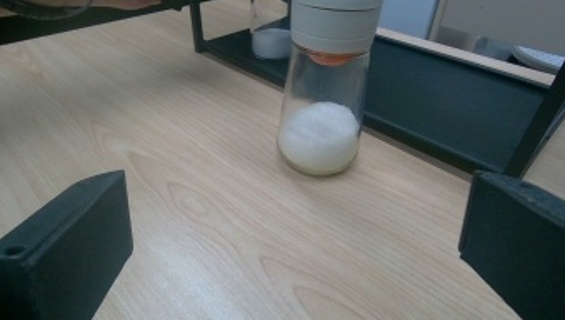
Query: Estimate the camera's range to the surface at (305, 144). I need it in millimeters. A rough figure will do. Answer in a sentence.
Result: It's roughly 281 mm from the lens.
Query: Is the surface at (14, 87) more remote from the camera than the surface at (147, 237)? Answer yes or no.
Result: Yes.
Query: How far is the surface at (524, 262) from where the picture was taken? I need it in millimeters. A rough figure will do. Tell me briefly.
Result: About 79 mm.
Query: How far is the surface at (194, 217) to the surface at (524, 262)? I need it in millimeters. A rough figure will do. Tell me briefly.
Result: ~212 mm
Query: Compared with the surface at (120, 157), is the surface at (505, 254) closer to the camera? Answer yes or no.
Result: Yes.
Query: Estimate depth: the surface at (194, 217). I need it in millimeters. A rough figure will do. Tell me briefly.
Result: Looks like 257 mm.
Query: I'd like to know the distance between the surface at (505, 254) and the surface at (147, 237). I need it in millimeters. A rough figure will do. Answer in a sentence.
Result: They're about 212 mm apart.
